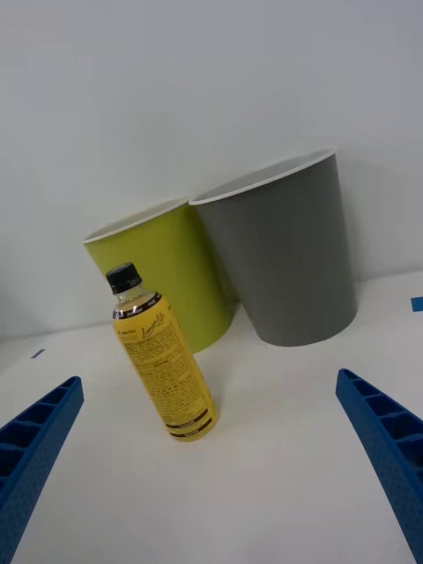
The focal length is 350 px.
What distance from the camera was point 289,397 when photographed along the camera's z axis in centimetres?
39.3

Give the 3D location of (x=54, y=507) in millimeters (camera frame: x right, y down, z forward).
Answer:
(-170, 244, 372)

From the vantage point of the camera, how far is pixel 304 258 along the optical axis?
419mm

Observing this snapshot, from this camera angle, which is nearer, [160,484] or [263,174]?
[160,484]

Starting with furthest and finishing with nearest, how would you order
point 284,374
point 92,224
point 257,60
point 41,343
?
point 41,343
point 92,224
point 257,60
point 284,374

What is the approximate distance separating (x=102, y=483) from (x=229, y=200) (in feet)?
1.14

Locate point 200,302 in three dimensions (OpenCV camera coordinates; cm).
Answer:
(-1.6, 3.1, 54.3)

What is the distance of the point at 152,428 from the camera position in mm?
431

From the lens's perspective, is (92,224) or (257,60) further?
(92,224)

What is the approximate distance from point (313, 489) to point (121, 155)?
0.58 metres

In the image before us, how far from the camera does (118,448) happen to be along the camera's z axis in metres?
0.42

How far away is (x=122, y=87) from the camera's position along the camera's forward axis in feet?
1.83

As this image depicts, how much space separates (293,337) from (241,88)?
369 mm

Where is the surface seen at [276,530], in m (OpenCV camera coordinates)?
(0.051, 0.193, 0.267)

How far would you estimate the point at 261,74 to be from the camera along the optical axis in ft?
1.61

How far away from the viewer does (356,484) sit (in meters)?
0.28

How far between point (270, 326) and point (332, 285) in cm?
10.1

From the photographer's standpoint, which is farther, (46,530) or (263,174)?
(263,174)

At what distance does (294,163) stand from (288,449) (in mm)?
395

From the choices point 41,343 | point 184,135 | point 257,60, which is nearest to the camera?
point 257,60

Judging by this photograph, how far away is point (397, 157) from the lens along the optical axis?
48.8 centimetres

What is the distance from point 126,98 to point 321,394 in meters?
0.53

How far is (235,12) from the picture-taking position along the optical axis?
46.5 cm
